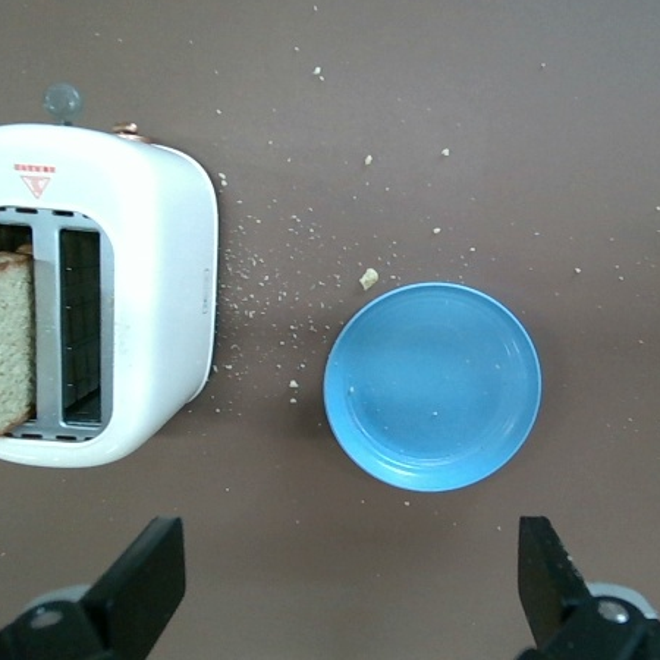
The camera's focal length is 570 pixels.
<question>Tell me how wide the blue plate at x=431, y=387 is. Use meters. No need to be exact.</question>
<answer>Roughly 0.20 meters</answer>
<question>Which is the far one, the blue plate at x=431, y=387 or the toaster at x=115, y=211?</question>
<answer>The blue plate</answer>
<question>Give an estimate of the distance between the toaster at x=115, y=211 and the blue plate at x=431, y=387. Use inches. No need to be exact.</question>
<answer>Roughly 12 inches</answer>
